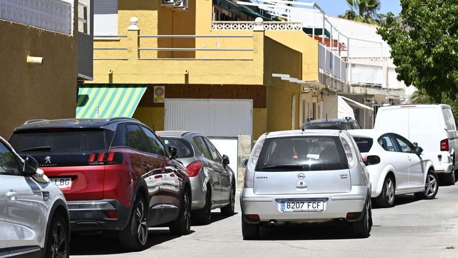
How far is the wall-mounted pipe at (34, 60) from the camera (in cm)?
1660.9
